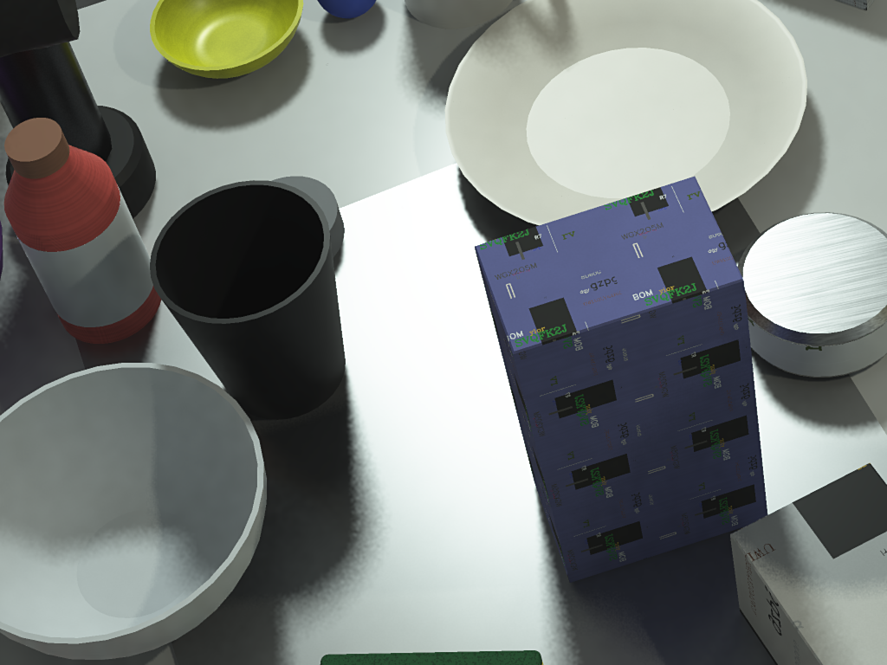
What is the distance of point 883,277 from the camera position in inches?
41.23

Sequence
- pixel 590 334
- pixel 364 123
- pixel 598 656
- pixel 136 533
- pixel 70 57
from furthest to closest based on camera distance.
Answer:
pixel 364 123, pixel 70 57, pixel 136 533, pixel 598 656, pixel 590 334

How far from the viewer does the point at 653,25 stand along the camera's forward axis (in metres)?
1.22

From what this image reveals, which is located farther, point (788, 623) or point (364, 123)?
point (364, 123)

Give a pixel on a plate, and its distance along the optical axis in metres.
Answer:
[624, 102], 1.192 metres

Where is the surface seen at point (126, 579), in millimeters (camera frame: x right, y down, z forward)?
(-158, 123, 1054)

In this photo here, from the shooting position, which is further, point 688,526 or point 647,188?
point 647,188

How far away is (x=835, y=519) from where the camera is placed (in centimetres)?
92.9

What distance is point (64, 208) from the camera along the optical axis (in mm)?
1080

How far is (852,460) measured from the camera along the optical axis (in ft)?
3.37

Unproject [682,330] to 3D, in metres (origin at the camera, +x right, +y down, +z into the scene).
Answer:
(0.100, -0.001, 0.887)

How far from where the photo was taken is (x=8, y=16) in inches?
42.64

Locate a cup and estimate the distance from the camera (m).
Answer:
[252,273], 1.111 m

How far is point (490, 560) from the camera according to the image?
1.03m

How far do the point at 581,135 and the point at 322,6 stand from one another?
19.2cm

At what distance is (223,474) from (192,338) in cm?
7.0

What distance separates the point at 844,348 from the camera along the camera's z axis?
3.400 ft

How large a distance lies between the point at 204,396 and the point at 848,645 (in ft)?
1.13

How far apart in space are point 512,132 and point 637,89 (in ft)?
0.25
